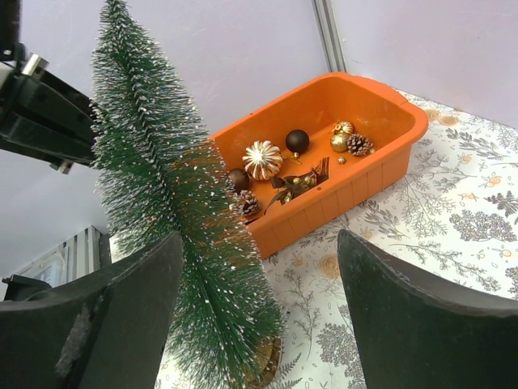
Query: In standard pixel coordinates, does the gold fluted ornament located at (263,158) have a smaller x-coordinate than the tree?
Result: no
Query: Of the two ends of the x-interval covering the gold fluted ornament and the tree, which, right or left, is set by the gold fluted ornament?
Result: right
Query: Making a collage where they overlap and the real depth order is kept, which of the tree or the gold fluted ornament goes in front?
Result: the tree
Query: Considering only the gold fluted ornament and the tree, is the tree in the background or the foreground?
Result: the foreground
